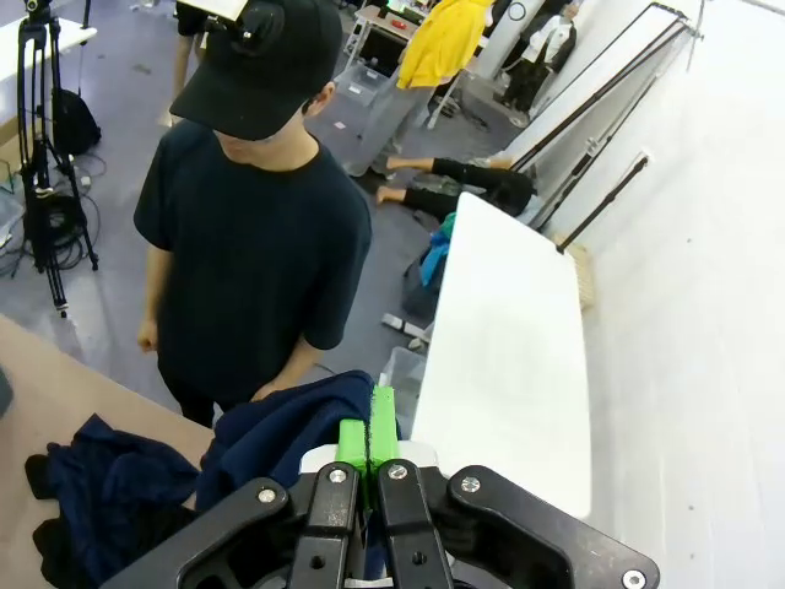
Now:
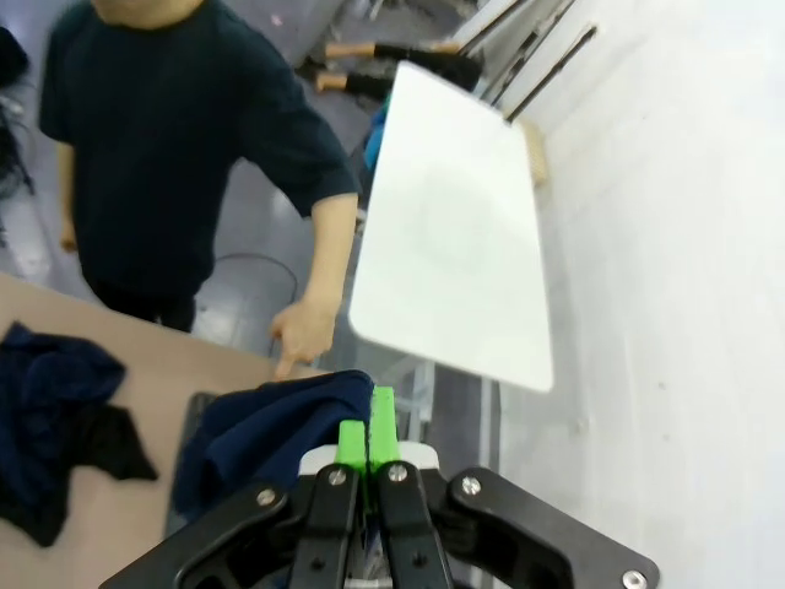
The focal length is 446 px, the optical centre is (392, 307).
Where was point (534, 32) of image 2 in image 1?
[586, 154]
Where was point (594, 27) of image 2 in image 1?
[645, 157]
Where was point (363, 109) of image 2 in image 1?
[420, 223]
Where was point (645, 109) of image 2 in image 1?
[689, 235]
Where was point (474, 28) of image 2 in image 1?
[526, 143]
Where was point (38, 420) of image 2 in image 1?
[117, 514]
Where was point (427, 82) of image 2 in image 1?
[487, 214]
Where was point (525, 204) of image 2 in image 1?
[574, 335]
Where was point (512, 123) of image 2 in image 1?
[563, 252]
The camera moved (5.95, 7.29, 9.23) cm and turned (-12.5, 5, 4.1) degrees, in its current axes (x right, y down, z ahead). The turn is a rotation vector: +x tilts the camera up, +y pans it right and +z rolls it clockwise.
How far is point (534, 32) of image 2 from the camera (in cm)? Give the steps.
Same point in image 1: (586, 154)
Lens distortion: too large to triangulate
Depth ~ 185.9 cm
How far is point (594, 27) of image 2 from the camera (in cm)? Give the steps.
Same point in image 1: (645, 157)
Lens distortion: too large to triangulate
Depth ~ 125.6 cm
